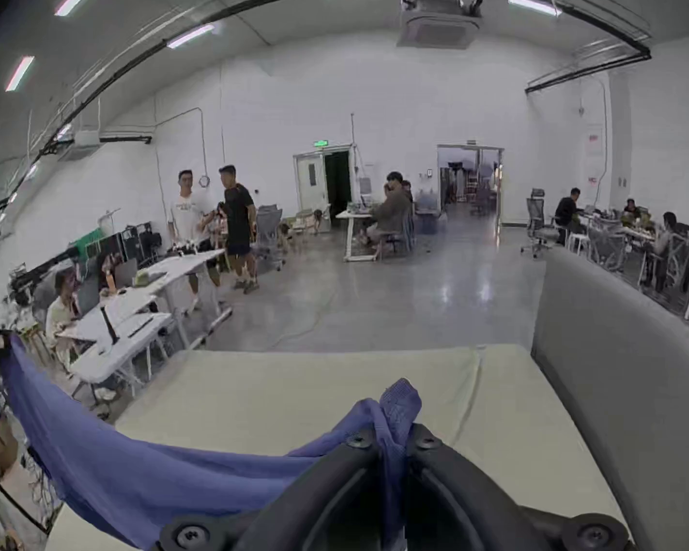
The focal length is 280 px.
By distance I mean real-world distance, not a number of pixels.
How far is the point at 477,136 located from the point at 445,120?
2.885ft

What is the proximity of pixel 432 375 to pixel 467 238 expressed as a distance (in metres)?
4.93

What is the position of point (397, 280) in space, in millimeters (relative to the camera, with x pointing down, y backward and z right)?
(62, -3531, 683)

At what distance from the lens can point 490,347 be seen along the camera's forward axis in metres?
1.15

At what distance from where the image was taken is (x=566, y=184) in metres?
5.58

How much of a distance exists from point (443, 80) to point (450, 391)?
23.301 ft

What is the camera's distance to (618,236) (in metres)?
2.00

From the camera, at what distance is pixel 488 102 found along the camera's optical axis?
17.572 feet

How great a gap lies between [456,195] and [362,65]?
419.5 centimetres

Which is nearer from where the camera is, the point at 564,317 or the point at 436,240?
the point at 564,317

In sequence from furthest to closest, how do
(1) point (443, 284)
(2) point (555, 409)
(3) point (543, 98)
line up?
1. (3) point (543, 98)
2. (1) point (443, 284)
3. (2) point (555, 409)

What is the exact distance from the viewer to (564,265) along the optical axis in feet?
2.67

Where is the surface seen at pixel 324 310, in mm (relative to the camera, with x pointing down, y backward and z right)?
(369, -2959, -218)

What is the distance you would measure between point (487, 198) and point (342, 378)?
706.0 centimetres

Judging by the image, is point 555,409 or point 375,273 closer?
point 555,409

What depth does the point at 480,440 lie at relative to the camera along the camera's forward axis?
2.280 feet

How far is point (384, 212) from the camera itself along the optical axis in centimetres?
397.3

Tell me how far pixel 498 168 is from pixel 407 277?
4700 mm

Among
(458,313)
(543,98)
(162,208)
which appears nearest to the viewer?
(458,313)

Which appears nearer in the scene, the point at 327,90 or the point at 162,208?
the point at 327,90

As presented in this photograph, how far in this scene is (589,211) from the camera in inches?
156.07

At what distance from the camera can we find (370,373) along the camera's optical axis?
1127 millimetres

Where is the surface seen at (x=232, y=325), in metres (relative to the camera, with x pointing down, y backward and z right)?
(0.510, -2.854, -1.243)
